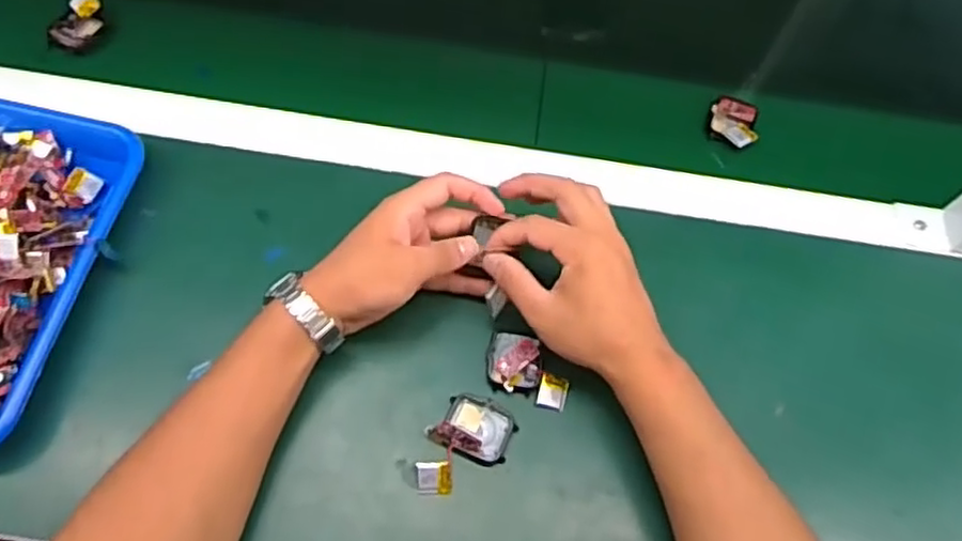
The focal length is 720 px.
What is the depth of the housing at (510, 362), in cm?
49.9
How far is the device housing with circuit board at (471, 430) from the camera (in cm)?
47.5
